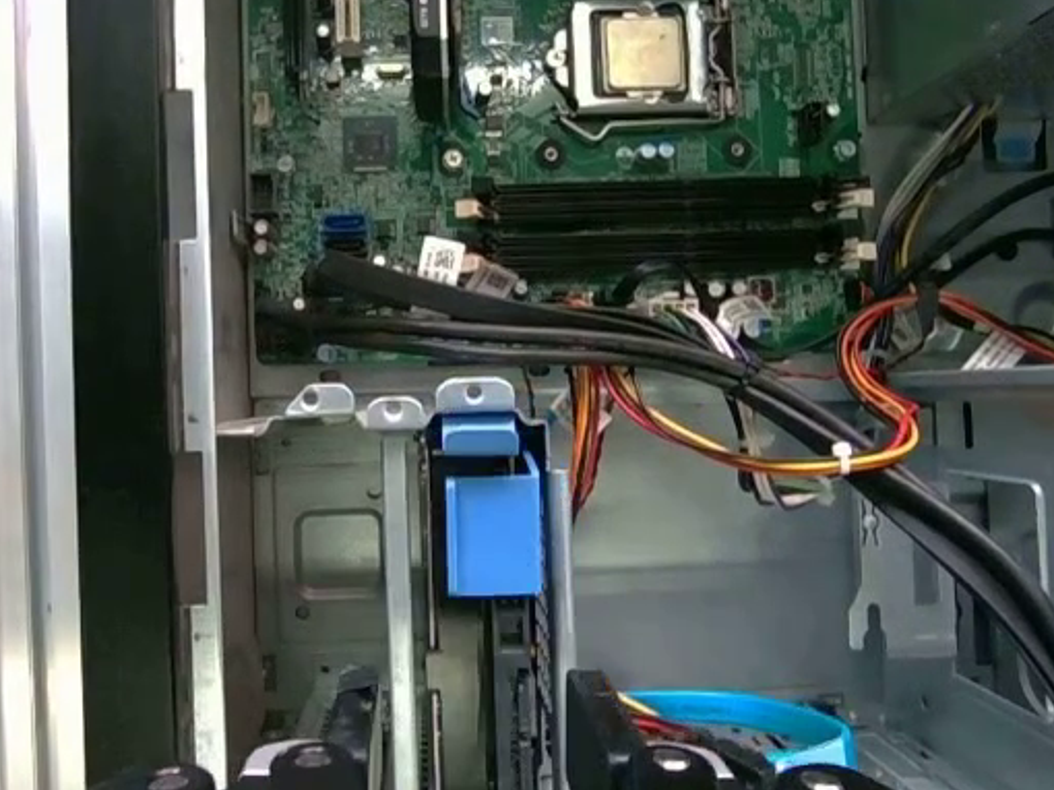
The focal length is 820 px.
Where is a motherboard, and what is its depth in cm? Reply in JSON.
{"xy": [385, 143], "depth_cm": 32.1}
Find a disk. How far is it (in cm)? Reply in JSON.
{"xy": [490, 505], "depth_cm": 17.9}
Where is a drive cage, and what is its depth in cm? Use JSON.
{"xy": [323, 575], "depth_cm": 33.1}
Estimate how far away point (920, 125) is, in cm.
33.3
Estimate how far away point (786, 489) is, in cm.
29.5
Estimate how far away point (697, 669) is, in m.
0.332
